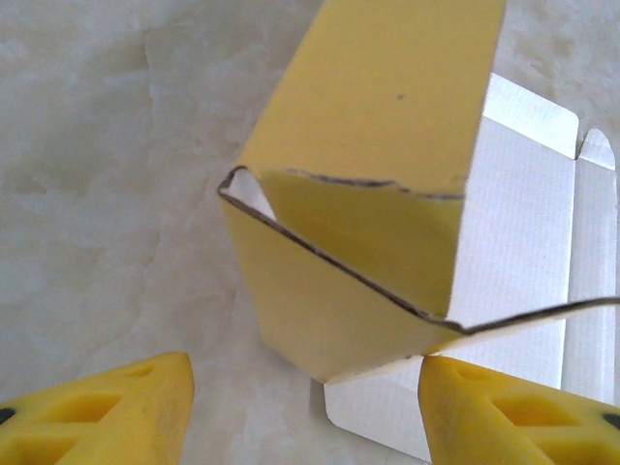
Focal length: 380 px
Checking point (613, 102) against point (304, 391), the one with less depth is point (304, 391).
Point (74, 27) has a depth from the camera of 0.228 metres.
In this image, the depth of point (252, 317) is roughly 0.186 metres.
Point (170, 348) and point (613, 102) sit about 0.373 metres from each other.
